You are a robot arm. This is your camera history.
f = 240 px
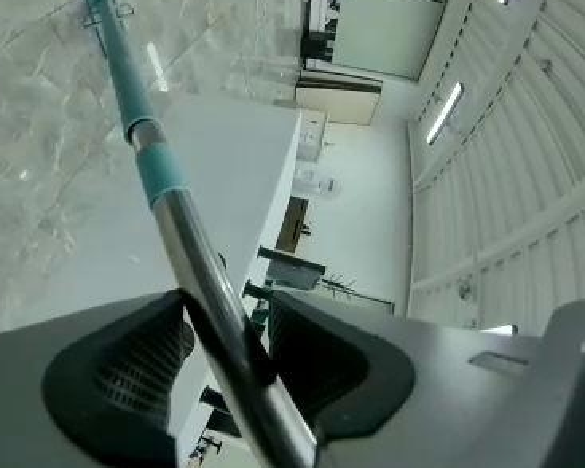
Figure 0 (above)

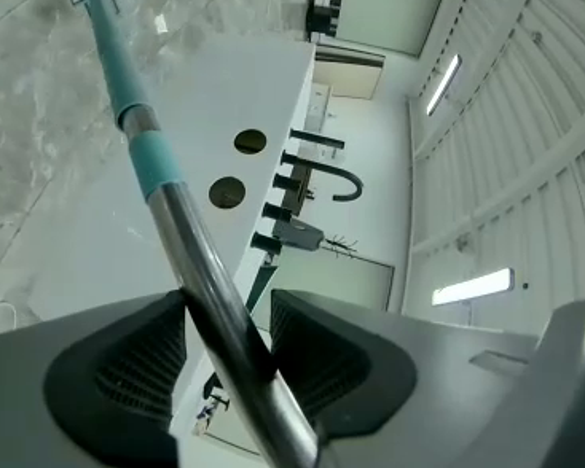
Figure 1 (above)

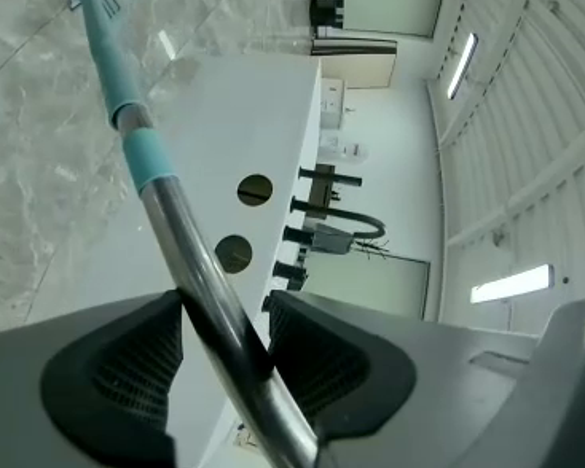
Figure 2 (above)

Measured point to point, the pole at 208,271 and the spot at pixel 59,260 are 75.5 cm apart.
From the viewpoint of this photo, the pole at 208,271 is 10.1 cm away.
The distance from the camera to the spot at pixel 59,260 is 51.0 cm.
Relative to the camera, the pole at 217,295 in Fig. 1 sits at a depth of 11.1 cm.
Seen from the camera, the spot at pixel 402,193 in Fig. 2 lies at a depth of 431.2 cm.
